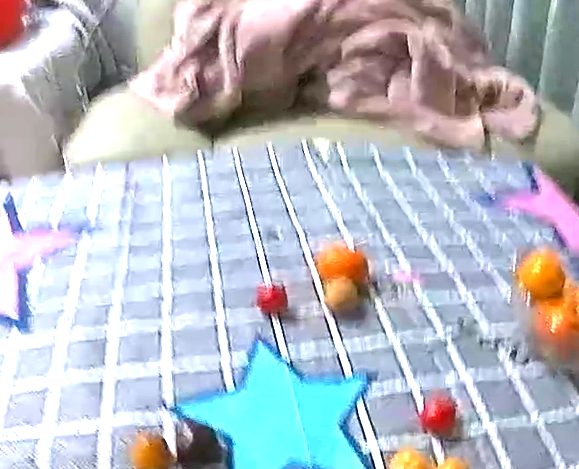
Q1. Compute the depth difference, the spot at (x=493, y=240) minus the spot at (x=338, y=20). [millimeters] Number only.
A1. -452

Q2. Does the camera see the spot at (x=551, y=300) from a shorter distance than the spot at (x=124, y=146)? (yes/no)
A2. Yes.

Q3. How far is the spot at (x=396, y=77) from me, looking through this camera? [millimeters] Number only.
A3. 962

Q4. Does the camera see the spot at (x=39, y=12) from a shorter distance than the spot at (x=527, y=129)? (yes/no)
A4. No.

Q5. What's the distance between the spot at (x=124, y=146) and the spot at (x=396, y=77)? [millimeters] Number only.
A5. 487

